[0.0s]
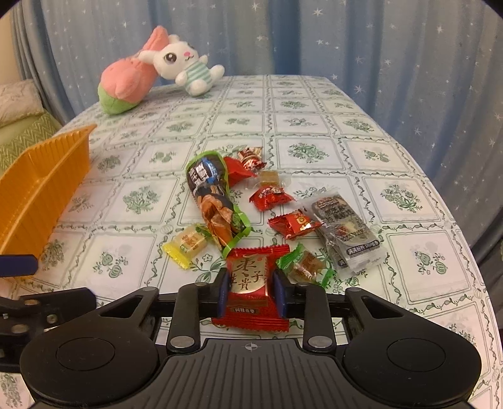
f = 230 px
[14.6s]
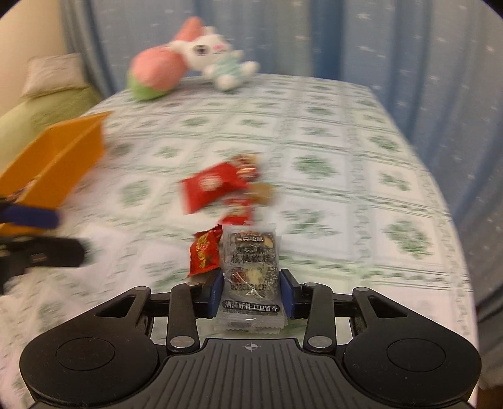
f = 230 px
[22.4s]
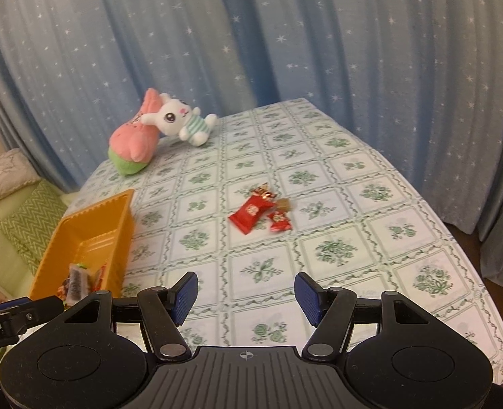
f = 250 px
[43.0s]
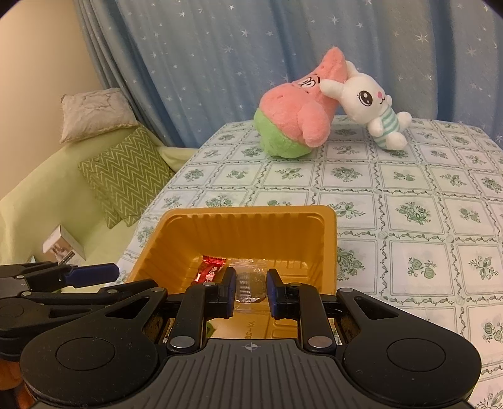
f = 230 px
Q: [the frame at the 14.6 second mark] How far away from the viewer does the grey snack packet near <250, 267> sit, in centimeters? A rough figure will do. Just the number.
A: 14
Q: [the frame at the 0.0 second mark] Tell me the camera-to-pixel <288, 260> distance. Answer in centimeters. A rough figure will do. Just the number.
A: 15
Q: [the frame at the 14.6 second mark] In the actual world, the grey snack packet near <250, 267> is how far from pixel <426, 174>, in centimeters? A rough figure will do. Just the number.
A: 28
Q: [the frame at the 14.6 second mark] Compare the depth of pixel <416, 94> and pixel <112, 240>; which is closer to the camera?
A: pixel <112, 240>
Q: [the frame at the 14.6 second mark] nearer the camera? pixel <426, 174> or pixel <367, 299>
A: pixel <367, 299>
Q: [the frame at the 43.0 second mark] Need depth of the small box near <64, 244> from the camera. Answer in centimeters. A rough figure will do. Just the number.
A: 81
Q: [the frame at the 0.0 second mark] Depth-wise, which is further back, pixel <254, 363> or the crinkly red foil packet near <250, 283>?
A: crinkly red foil packet near <250, 283>
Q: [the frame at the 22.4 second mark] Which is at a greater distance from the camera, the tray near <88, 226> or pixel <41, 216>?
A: pixel <41, 216>
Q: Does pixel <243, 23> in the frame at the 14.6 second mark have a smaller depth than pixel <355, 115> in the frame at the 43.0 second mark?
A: nope
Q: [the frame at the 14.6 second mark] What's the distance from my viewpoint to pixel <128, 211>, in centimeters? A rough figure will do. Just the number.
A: 23
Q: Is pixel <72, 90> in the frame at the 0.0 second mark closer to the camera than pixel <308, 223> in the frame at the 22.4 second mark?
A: nope
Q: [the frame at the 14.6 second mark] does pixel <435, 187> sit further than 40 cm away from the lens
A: nope
